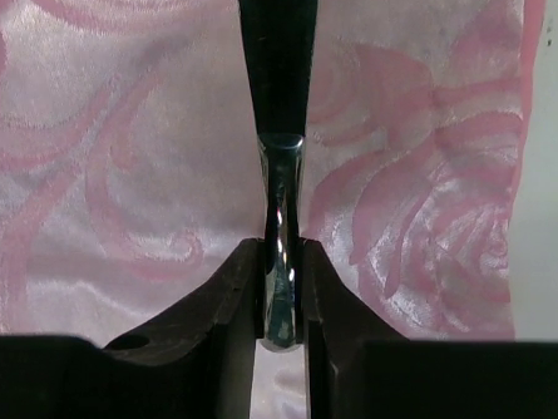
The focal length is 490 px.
Depth check: is the spot at [509, 343] in front of the spot at [364, 167] from the camera's point of view? (Y/N)

Y

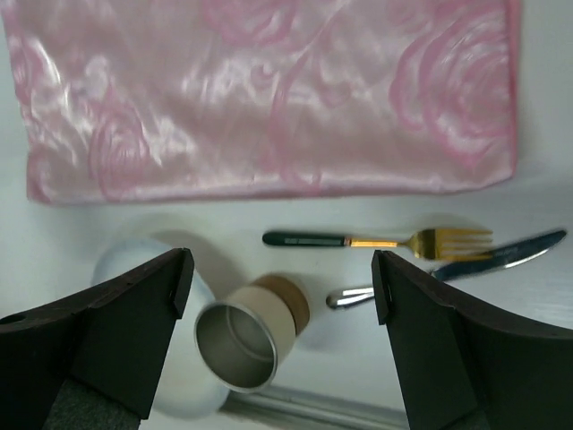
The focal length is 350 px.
Depth check: is the spot at [361, 193] in front of the spot at [508, 41] from the camera's point of view? (Y/N)

N

